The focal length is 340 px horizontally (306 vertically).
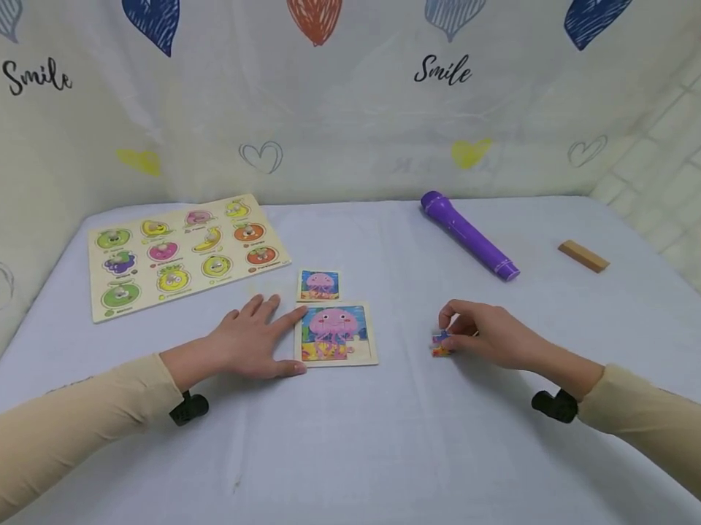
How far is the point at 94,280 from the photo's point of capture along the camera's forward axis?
20.32 inches

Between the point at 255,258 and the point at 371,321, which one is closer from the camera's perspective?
the point at 371,321

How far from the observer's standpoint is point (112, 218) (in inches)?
24.21

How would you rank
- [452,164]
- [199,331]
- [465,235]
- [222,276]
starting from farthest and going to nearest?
[452,164], [465,235], [222,276], [199,331]

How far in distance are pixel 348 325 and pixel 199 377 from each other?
0.701 feet

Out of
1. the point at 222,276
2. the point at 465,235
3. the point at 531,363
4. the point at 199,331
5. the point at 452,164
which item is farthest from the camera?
the point at 452,164

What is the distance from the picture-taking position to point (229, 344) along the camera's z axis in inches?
14.13

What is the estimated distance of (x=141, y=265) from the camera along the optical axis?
53.8 cm

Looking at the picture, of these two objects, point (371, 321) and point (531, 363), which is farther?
point (371, 321)

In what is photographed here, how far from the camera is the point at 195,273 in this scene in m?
0.533

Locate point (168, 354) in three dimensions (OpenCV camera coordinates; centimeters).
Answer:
(-17.5, 9.9, 32.3)

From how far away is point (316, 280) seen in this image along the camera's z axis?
0.539 m

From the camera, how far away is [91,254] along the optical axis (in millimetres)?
551

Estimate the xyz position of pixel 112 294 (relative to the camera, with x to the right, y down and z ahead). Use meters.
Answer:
(-0.356, 0.054, 0.497)

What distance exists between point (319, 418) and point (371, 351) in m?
0.113

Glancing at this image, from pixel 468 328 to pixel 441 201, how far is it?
29.2 centimetres

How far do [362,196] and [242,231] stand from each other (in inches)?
10.05

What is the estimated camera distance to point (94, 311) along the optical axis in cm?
47.7

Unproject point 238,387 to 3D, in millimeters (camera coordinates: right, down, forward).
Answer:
(-135, 168, 410)

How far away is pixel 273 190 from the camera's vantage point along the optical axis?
2.223ft

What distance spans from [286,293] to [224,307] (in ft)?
0.304

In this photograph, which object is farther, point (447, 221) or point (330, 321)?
point (447, 221)

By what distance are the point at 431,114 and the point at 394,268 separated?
0.987ft
